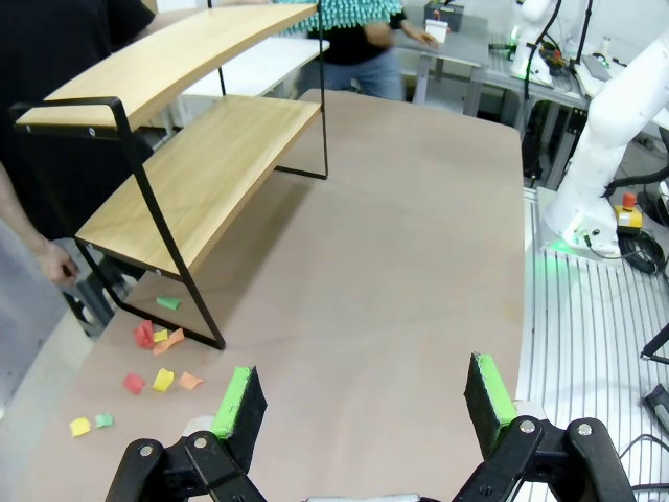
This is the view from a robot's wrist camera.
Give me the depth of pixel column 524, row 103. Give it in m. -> 1.636 m
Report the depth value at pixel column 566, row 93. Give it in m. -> 1.515 m
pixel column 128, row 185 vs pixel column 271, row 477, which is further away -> pixel column 128, row 185
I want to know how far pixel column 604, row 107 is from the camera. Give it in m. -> 0.563 m
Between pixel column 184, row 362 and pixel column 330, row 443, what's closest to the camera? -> pixel column 330, row 443
